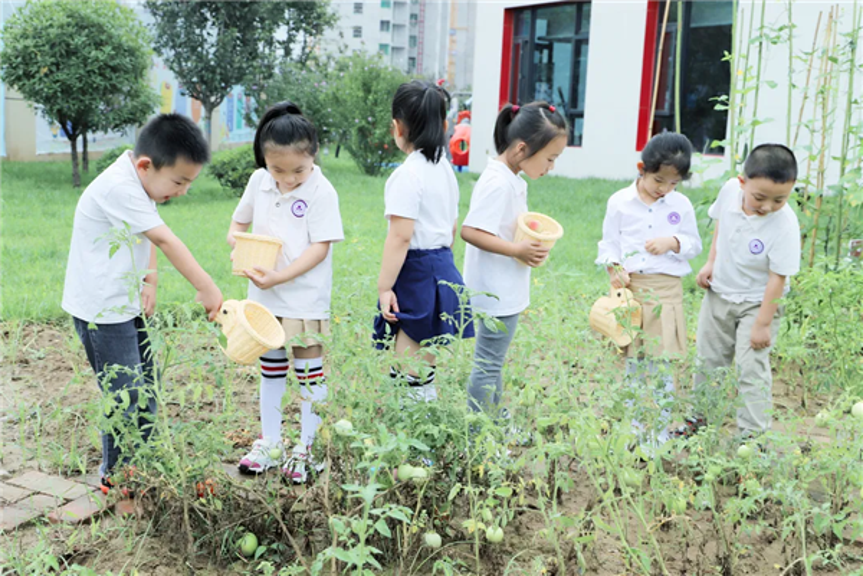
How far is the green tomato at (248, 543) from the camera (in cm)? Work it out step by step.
Endpoints: (248, 531), (248, 558)
Real size ~ 7.2 cm
Apparent size = 558 - 531 = 27 px
Focal length ~ 800 px
Depth = focal length * real size / apparent size = 800 * 7.2 / 27 = 213.3 cm
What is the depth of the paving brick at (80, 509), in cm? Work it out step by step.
Endpoints: (51, 521), (105, 497)
Real size ~ 18.5 cm
Apparent size = sqrt((105 - 51)**2 + (521 - 497)**2) = 59 px
Depth = focal length * real size / apparent size = 800 * 18.5 / 59 = 250.8 cm
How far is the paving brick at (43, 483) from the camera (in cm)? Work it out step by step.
Endpoints: (16, 476), (85, 494)
Real size ~ 24.3 cm
Apparent size = sqrt((85 - 16)**2 + (494 - 476)**2) = 71 px
Depth = focal length * real size / apparent size = 800 * 24.3 / 71 = 273.8 cm
